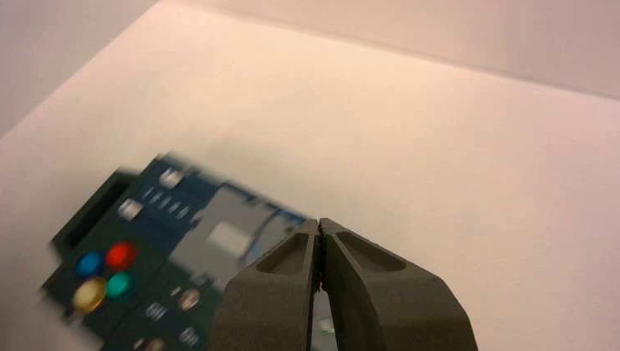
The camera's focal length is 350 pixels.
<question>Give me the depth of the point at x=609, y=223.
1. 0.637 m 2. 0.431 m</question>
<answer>2.</answer>
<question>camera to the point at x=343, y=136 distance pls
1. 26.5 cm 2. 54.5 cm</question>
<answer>2.</answer>
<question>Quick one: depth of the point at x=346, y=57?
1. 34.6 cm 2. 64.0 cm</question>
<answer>2.</answer>
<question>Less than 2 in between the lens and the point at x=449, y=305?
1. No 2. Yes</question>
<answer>1.</answer>
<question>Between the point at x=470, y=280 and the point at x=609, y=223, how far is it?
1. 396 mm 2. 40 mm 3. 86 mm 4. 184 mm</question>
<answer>4.</answer>
